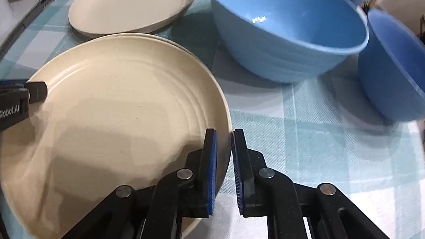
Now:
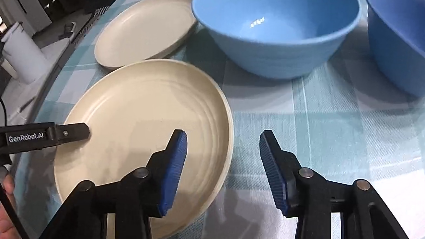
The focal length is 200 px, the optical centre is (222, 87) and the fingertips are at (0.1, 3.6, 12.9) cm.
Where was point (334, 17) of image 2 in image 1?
[337, 35]
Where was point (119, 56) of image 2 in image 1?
[95, 22]
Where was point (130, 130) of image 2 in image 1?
[98, 107]
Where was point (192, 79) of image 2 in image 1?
[182, 62]
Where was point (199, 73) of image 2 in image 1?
[191, 58]
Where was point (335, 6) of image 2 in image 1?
[341, 25]
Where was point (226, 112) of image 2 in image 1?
[223, 104]
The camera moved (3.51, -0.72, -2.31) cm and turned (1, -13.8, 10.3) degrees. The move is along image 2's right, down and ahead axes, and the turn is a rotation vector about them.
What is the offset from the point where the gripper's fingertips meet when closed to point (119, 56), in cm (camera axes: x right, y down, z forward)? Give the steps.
Same point in image 1: (95, 22)
Lens distortion: too large to triangulate
Estimated depth ≈ 28.6 cm
Right of the camera ≈ -16.6 cm
Down from the camera ≈ -4.9 cm
Offset = (right, down, depth) − fingertips = (-16.6, -4.9, 28.6) − (0.1, 3.6, 12.9) = (-16.7, -8.5, 15.7) cm
Would the fingertips close on that exact spot? no
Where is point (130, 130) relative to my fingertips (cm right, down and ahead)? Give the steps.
Same point in image 1: (98, 107)
Lens distortion: too large to triangulate
Estimated depth ≈ 19.9 cm
Right of the camera ≈ -10.1 cm
Down from the camera ≈ 4.7 cm
Offset = (right, down, depth) − fingertips = (-10.1, 4.7, 19.9) − (0.1, 3.6, 12.9) = (-10.2, 1.1, 7.0) cm
Would the fingertips close on that exact spot? no
